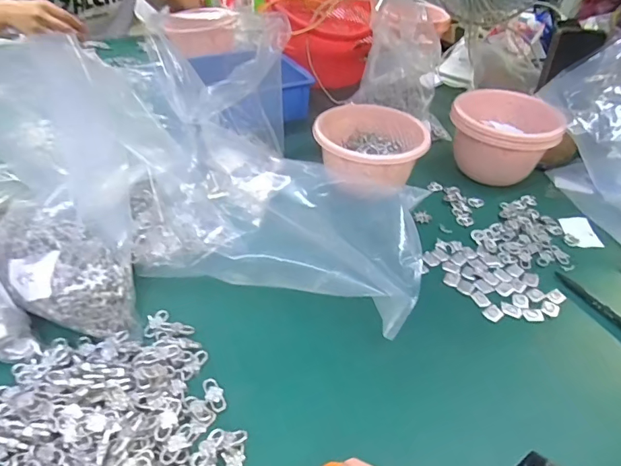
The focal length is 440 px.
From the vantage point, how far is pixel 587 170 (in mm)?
623

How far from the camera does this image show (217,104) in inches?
20.07

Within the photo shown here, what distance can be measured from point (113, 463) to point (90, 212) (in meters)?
0.244

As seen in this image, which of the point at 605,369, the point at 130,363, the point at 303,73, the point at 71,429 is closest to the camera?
the point at 71,429

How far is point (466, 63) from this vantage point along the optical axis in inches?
36.26

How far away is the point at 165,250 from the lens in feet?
1.573

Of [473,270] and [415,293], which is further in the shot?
[473,270]

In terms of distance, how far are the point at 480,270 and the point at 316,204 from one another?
0.206 meters

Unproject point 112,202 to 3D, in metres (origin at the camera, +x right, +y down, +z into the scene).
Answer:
(-0.206, -0.032, 0.460)

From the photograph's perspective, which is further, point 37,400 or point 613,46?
point 613,46

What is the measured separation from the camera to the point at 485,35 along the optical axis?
92.3 centimetres

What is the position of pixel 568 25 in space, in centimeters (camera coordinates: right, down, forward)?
(55.0, -44.1, 92.0)

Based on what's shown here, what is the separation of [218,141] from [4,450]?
0.374 meters

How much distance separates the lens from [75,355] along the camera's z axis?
384 millimetres

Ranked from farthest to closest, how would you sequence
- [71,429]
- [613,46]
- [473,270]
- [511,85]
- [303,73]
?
[511,85], [303,73], [613,46], [473,270], [71,429]

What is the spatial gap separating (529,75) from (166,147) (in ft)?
2.340

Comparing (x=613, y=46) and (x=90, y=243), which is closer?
(x=90, y=243)

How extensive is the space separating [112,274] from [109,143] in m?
0.144

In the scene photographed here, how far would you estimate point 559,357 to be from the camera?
428 millimetres

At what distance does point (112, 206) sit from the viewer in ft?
1.509

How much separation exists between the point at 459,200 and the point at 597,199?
8.14 inches

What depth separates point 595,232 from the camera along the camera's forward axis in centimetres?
57.9

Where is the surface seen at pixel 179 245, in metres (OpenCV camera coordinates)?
(-0.144, 0.013, 0.486)
